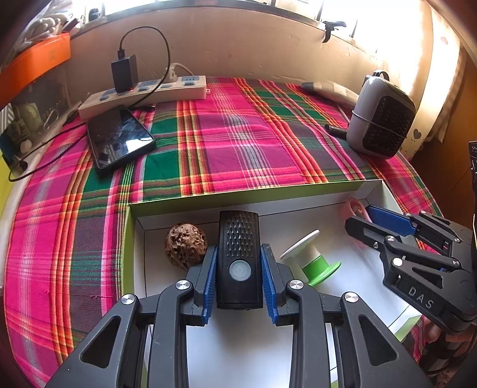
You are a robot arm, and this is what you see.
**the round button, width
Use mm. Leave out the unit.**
13

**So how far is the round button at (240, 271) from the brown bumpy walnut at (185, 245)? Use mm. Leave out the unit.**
36

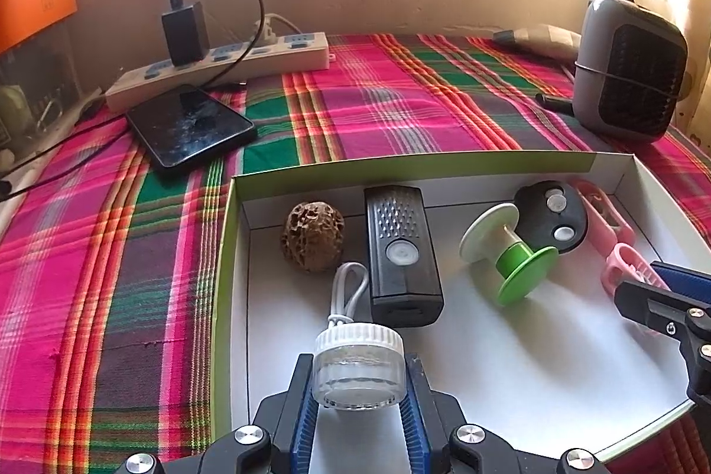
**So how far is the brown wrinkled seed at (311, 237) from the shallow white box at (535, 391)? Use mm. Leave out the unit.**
109

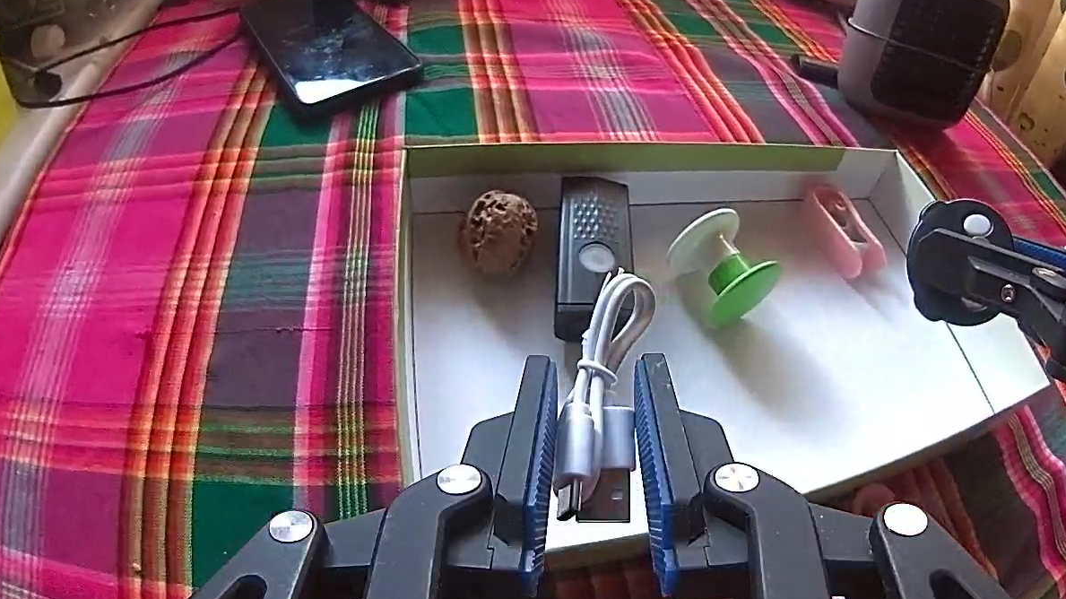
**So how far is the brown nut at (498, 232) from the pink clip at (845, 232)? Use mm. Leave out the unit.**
162

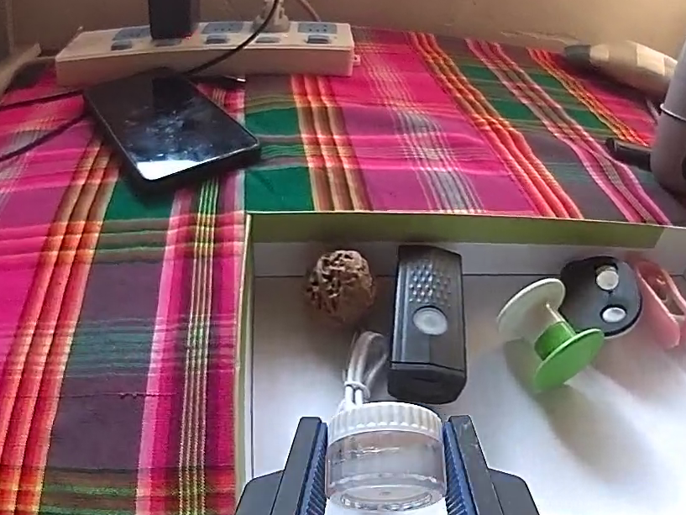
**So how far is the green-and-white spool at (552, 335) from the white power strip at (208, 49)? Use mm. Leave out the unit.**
335

